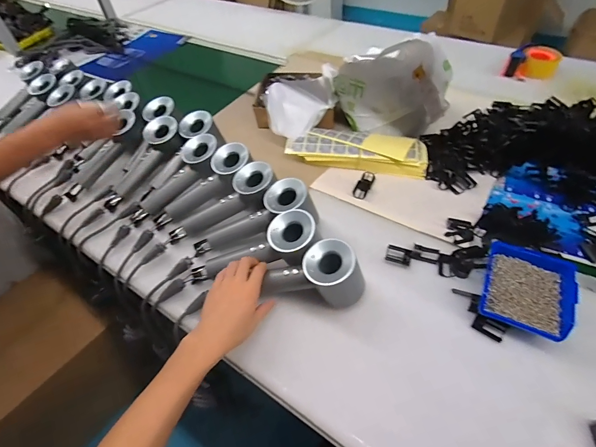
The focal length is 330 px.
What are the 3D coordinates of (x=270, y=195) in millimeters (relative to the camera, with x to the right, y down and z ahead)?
(-49, -50, 581)

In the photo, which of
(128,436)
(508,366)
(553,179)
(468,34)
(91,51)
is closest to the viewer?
(128,436)

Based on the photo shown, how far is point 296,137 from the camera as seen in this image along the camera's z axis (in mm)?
793

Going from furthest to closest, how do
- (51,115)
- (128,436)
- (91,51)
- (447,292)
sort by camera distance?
(91,51)
(51,115)
(447,292)
(128,436)

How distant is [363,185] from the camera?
2.358ft

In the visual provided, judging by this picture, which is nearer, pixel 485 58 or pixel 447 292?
pixel 447 292

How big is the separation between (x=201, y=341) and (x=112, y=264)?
0.339 m

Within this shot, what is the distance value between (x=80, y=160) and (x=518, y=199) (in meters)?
1.036

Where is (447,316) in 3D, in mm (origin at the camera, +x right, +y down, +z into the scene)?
(237, 147, 522)

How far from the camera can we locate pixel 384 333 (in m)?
0.524

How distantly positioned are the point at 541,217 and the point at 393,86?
0.405 meters

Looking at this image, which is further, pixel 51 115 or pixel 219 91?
pixel 219 91

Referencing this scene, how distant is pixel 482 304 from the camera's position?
0.491 metres

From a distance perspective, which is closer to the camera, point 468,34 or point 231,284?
point 231,284

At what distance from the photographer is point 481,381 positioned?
467mm

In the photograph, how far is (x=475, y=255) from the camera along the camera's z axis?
0.586 meters

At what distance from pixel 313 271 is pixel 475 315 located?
262 mm

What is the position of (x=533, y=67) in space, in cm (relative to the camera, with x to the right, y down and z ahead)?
(69.6, -46.1, 97.0)

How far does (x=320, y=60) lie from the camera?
3.708 feet

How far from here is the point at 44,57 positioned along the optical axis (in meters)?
1.329

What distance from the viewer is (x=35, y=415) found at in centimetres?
84.4

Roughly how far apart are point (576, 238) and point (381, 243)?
0.369m

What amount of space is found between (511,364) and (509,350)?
0.73 inches
